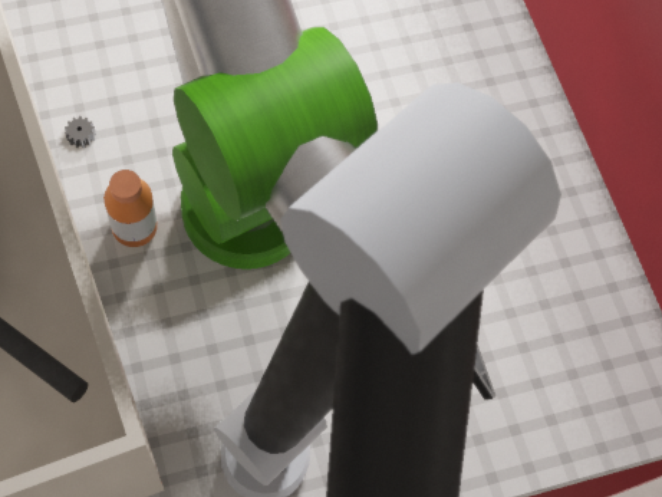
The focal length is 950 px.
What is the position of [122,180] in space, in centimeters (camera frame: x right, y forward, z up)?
(-19.8, 88.6, 6.5)

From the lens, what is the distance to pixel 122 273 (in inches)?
37.61

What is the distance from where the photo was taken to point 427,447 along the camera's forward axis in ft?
1.05

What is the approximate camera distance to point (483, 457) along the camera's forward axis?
921 mm

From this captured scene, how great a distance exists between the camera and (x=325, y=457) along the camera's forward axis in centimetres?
90.5

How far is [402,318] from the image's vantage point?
0.29 metres

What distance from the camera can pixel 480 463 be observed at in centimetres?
91.8

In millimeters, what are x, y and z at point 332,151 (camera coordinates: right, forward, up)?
(1, 642, 66)

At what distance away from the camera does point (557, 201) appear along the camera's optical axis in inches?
12.44

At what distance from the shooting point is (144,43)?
1.06m

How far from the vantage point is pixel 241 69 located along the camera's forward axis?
638 mm
